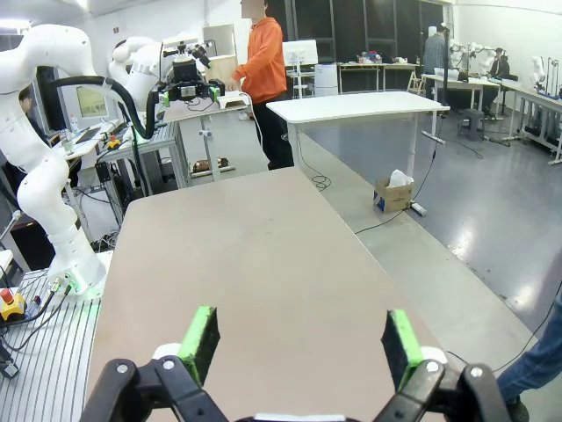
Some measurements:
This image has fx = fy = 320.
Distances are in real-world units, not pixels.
The distance separating pixel (499, 197) and pixel (403, 347) is roughly 10.8 feet.
Seen from the camera, pixel (403, 347) lies at a depth of 0.3 feet.
Of pixel (452, 307) and pixel (235, 46), the more distant from the viewpoint is pixel (235, 46).
The depth of pixel (216, 282) is 2.1 feet.
Pixel (499, 197) is farther from the camera than pixel (118, 137) by 1.2 feet.
